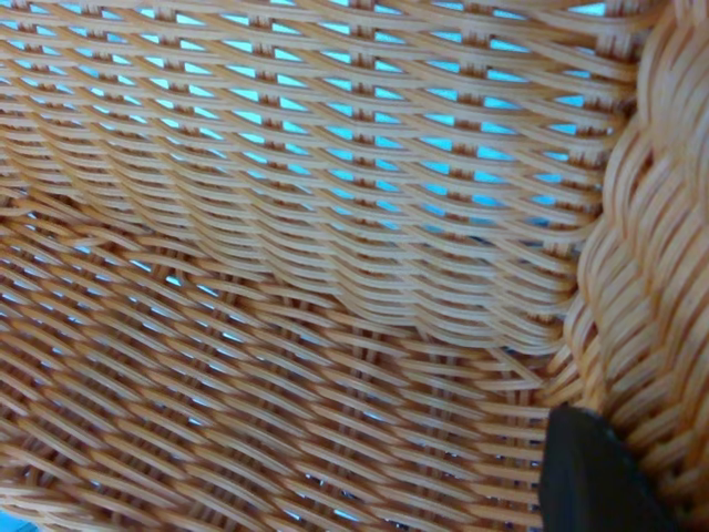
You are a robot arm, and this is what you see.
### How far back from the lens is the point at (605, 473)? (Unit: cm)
9.8 centimeters

